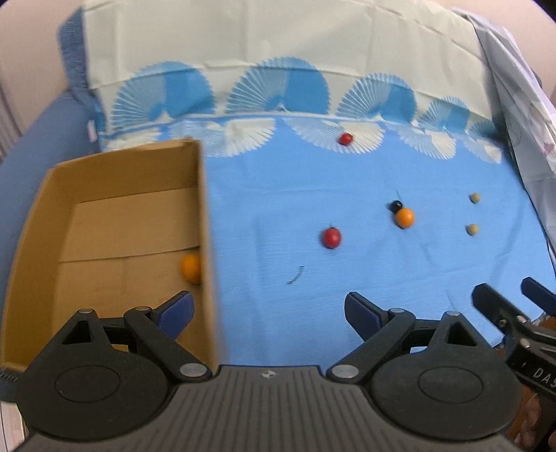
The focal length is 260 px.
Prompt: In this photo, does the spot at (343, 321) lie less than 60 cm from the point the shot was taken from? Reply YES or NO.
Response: YES

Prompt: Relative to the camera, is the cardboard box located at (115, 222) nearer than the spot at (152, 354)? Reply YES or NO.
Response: NO

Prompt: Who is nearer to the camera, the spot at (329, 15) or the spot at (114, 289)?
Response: the spot at (114, 289)

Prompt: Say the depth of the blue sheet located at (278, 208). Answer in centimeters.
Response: 46.7 cm

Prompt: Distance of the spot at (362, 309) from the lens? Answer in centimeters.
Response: 11.6 cm

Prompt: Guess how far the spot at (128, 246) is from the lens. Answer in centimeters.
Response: 36.8 cm

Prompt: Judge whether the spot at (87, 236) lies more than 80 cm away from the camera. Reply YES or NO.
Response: NO

